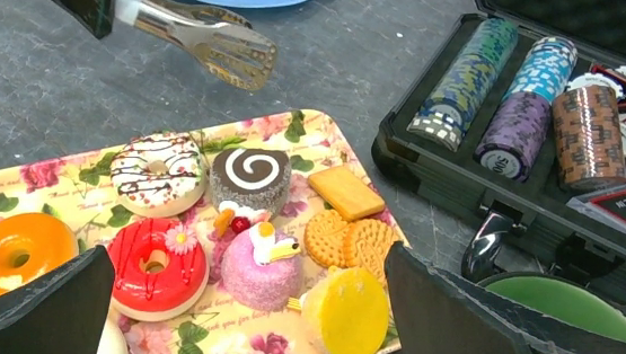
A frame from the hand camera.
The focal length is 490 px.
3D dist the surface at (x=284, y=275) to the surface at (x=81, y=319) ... 19.6 cm.
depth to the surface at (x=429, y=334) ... 11.7 cm.
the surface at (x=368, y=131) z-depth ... 44.7 cm.
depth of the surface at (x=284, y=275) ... 30.4 cm.
